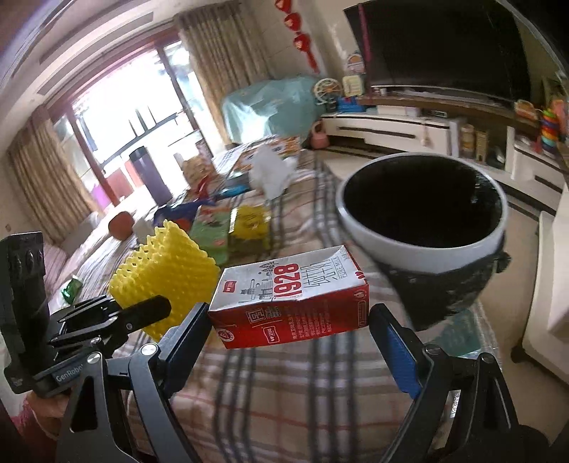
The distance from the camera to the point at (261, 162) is 30.7 cm.
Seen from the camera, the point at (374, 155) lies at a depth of 144.5 cm.
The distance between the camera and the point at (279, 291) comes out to 10.7 cm.
